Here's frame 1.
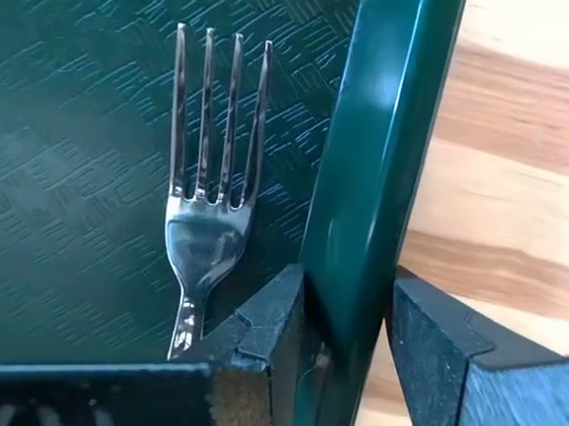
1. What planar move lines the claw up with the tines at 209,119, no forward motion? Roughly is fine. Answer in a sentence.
Move the gripper 4 cm to the left and 4 cm up.
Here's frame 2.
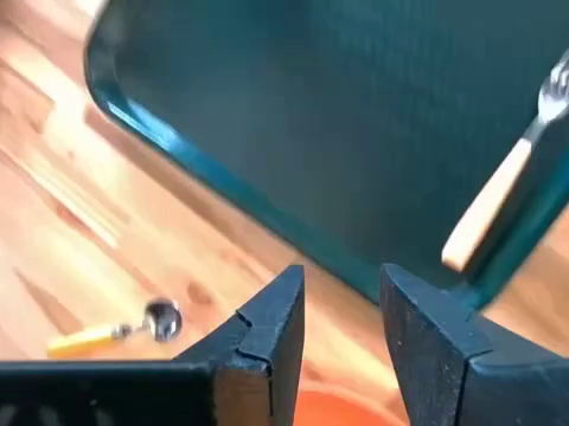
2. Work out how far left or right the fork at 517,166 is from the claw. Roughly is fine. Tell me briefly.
Roughly 15 cm to the right for the fork at 517,166.
